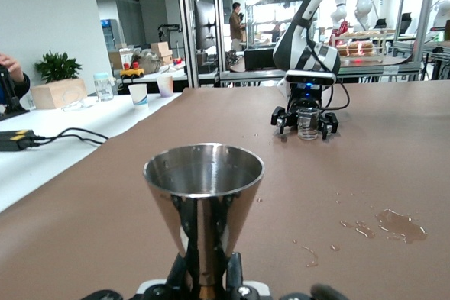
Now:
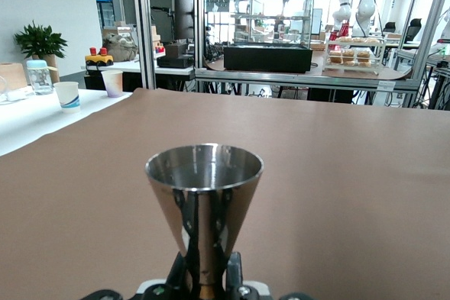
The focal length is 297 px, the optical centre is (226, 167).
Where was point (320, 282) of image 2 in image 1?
[384, 165]
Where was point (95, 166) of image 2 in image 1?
[195, 132]
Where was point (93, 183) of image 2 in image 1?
[202, 140]
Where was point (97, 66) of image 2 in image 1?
[131, 78]
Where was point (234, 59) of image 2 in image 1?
[254, 61]
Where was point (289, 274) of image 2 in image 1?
[363, 163]
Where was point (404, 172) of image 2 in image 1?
[422, 116]
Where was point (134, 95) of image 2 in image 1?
[183, 94]
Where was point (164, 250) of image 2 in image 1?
[278, 161]
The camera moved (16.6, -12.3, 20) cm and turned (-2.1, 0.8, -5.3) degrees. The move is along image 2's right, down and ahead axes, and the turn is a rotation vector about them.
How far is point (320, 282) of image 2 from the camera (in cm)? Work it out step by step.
In image 1: (384, 165)
Lens distortion: small
Without the rotation = (384, 165) rotated by (2.1, -0.8, 5.3) degrees = (379, 168)
Shift in y = 168 - 282 = -114 px
Pixels from centre = 168 - 167 = 1 px
Depth = (focal length * move down - pixels from centre * move ahead) / shift = (297 * (-12.3) - 1 * 20) / (-114) = (-3653.1 - 20) / (-114) = -3673.1 / (-114) = 32.2 cm
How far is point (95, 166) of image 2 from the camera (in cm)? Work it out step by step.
In image 1: (195, 132)
Lens distortion: small
Without the rotation = (195, 132) rotated by (2.1, -0.8, 5.3) degrees = (195, 118)
Shift in x = 195 - 95 = 100 px
Pixels from centre = 195 - 226 = -31 px
Depth = (focal length * move right - pixels from centre * move ahead) / shift = (297 * 16.6 - (-31) * 20) / 100 = (4930.2 - (-620)) / 100 = 5550.2 / 100 = 55.5 cm
